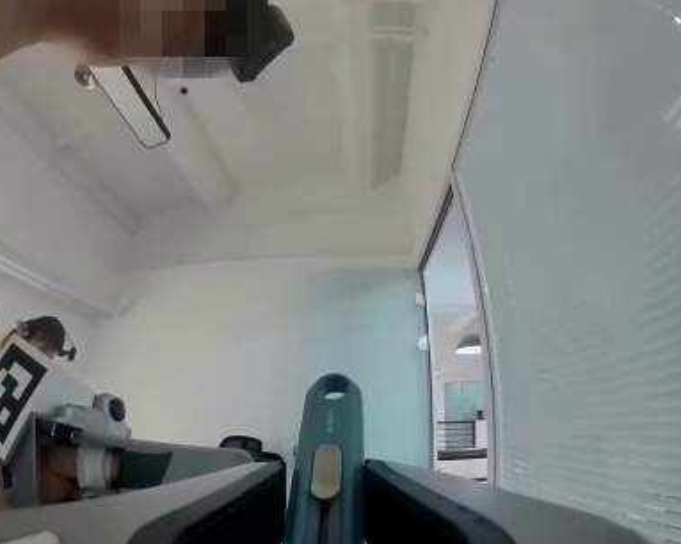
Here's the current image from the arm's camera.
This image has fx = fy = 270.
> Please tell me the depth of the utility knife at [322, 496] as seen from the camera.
Estimated at 8 centimeters.
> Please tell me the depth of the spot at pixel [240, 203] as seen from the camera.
Estimated at 273 centimeters.
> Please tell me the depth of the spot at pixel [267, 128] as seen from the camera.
Estimated at 228 centimeters.
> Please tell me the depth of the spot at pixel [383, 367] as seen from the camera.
Estimated at 176 centimeters.
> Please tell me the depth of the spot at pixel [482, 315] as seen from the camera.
Estimated at 93 centimeters.
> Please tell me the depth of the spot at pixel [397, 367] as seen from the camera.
Estimated at 176 centimeters.
